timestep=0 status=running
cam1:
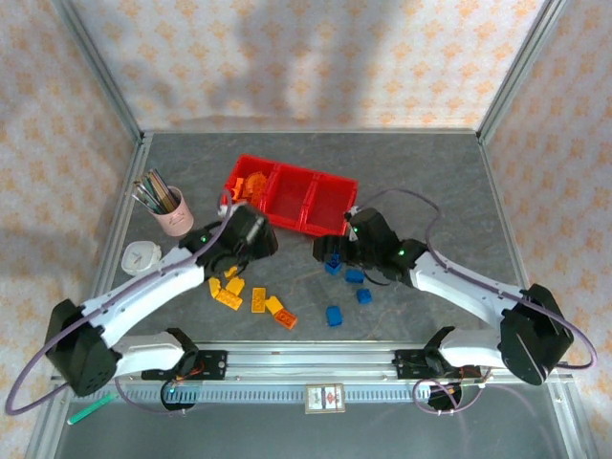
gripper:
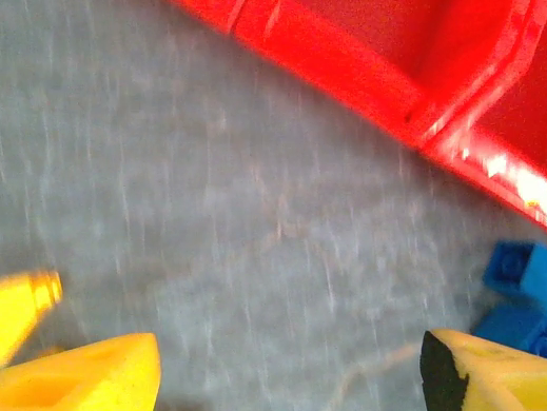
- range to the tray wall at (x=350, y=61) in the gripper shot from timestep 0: 210 millimeters.
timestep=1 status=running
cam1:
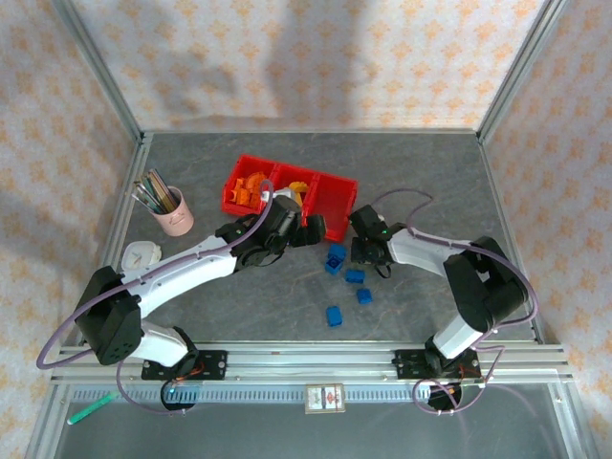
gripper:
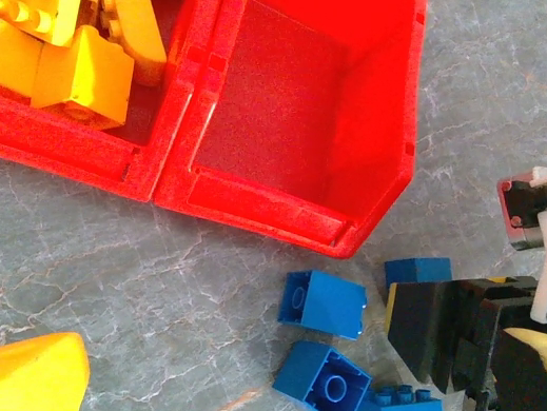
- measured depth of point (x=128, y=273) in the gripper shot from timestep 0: 215 millimeters.
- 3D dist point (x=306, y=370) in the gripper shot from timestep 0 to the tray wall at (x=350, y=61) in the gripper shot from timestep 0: 171 millimeters.
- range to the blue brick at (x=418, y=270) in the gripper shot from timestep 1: 270 millimeters.
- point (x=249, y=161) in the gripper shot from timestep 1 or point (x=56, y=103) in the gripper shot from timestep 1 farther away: Point (x=249, y=161) in the gripper shot from timestep 1.
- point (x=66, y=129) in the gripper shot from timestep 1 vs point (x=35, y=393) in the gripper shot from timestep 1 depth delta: 104 millimeters.
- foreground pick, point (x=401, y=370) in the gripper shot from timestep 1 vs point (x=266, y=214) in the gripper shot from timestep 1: Point (x=266, y=214) in the gripper shot from timestep 1.
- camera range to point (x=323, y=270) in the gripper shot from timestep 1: 277 millimeters.
